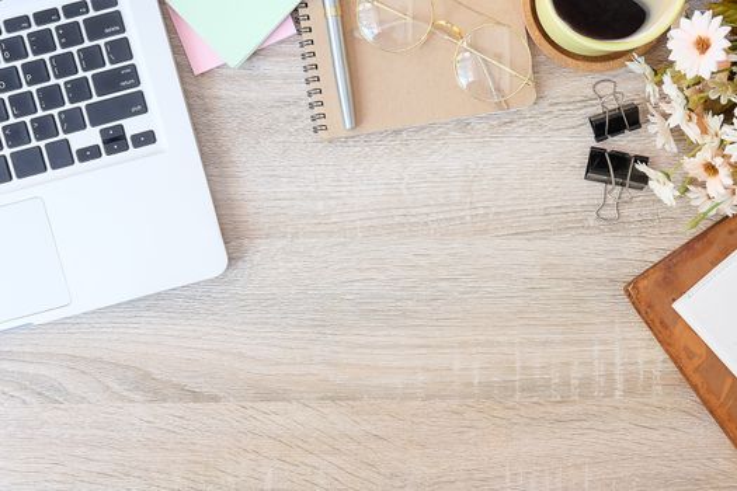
The estimated depth of the black binder clip at [615, 177] from the camera is 914 mm.
As far as I can tell, the white daisy flower at [699, 44] is 813 mm from the camera.
The camera sees the black keyboard key at [117, 108] at a depth of 877 mm.
The pink sticky note lies at roughly 908 mm from the camera.
